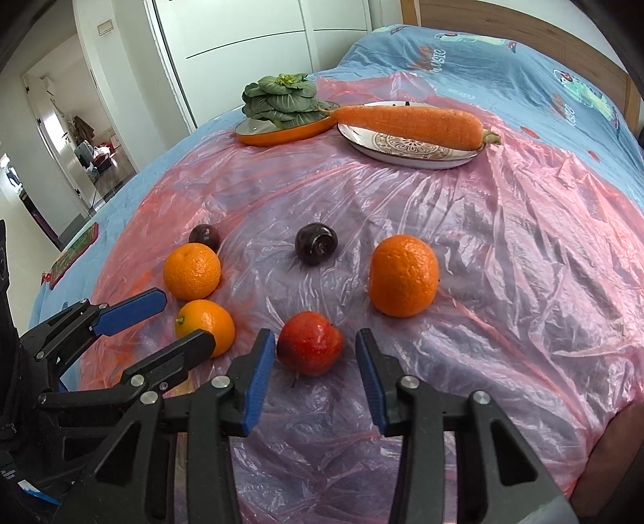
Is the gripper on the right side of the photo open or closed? Open
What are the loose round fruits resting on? A pink plastic sheet on a bed
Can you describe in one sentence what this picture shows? Black gripper jaws with blue pads reach over a bed covered in pink plastic, where several fruits lie near a carrot and a leafy green vegetable on plates.
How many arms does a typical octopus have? A typical octopus has eight arms.
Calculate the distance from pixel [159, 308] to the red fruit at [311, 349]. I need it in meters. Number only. 0.114
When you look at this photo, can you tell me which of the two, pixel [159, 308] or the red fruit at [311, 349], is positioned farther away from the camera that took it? pixel [159, 308]
